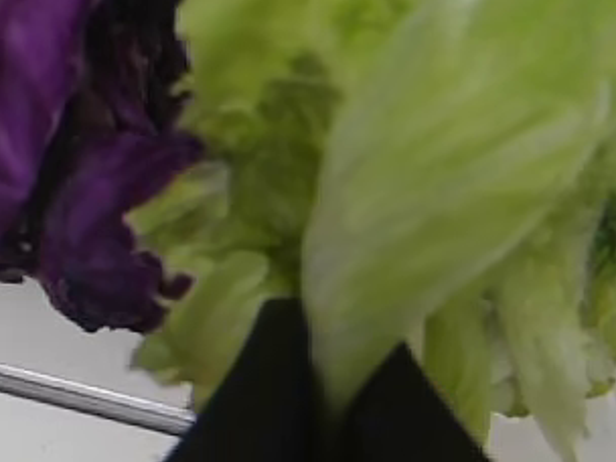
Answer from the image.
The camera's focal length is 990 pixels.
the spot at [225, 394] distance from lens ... 9.6 cm.
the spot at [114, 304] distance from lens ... 21.7 cm.
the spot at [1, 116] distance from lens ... 20.0 cm.
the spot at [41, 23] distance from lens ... 19.6 cm.
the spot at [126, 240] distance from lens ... 21.5 cm.
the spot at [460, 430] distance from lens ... 9.0 cm.
